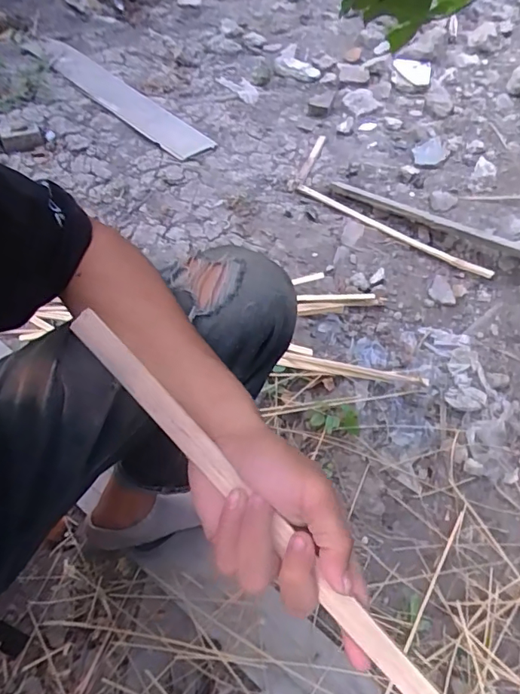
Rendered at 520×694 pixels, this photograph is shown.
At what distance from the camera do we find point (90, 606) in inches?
28.37

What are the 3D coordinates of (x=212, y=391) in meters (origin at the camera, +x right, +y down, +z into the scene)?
(-0.033, 0.030, 0.343)

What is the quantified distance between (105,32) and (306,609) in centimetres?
186.4

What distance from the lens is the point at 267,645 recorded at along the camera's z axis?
697 mm

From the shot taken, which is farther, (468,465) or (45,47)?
(45,47)

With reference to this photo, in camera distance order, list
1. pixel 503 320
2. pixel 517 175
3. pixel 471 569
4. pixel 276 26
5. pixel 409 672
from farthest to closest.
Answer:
1. pixel 276 26
2. pixel 517 175
3. pixel 503 320
4. pixel 471 569
5. pixel 409 672

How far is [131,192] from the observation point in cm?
119.6

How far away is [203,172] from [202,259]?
0.857 metres

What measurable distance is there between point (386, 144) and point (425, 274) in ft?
1.384

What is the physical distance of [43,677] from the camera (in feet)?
2.227

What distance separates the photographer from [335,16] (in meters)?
1.556

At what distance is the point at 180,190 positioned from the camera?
120.6 cm

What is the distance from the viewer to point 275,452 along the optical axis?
30.7 cm

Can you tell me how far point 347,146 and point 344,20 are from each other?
534mm

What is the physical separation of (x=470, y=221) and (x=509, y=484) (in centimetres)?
62.5

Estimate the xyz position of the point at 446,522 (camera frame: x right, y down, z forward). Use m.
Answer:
(0.307, 0.288, 0.818)

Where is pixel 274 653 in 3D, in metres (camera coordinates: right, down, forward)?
(0.020, 0.426, 0.691)

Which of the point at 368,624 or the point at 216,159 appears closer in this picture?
the point at 368,624

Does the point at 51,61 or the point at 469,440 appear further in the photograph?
the point at 51,61

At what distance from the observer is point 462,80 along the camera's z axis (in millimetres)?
1392

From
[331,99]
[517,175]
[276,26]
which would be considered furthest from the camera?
[276,26]

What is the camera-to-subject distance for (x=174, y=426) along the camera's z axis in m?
0.318

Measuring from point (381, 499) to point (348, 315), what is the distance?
372 mm
